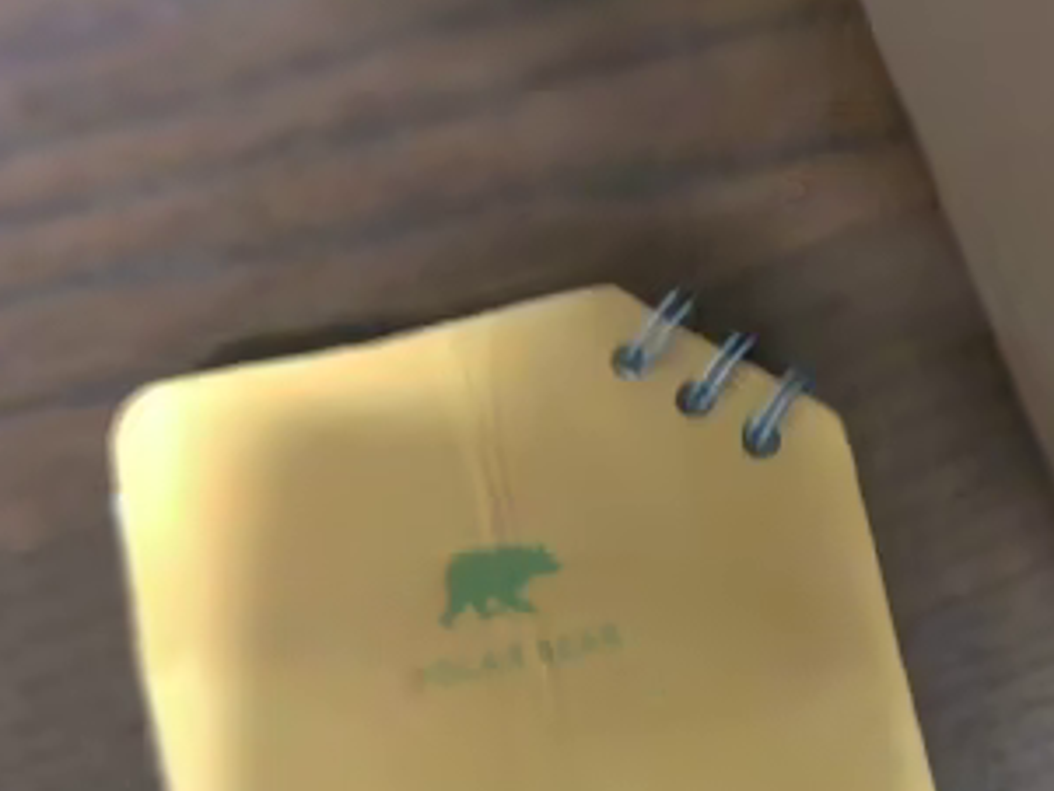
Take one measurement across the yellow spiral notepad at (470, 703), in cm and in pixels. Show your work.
Physical size ≈ 8.0 cm
Edges: (161, 782), (884, 599)
Size in the image = √((884 - 161)² + (782 - 599)²) = 746 px
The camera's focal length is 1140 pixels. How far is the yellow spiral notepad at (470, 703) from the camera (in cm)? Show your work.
Distance = focal length × physical size / size in the image = 1140 × 8.0 / 746 = 12.2 cm
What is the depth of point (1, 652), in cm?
14.2
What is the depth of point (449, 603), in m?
0.124
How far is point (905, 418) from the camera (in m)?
0.140
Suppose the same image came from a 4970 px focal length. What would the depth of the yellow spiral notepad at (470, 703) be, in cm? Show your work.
Distance = focal length × physical size / size in the image = 4970 × 8.0 / 746 = 53.3 cm
